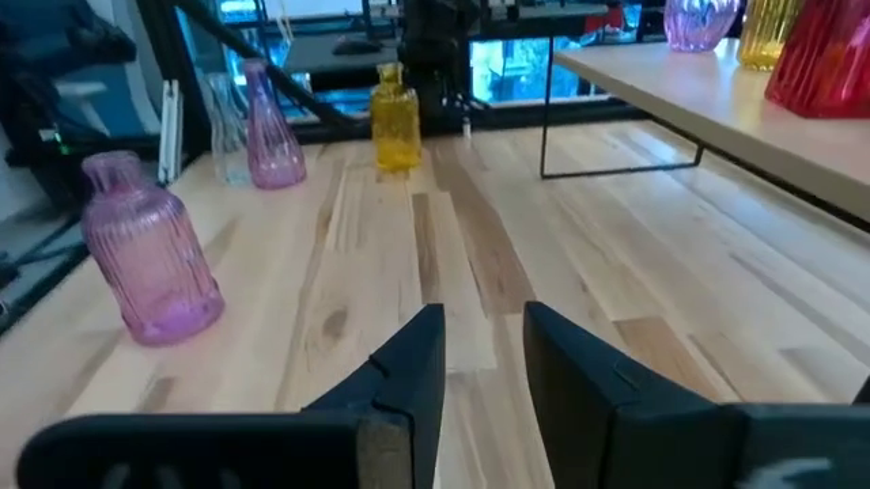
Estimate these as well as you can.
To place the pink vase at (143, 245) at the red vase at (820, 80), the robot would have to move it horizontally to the right in the image.
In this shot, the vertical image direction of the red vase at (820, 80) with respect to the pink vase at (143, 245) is up.
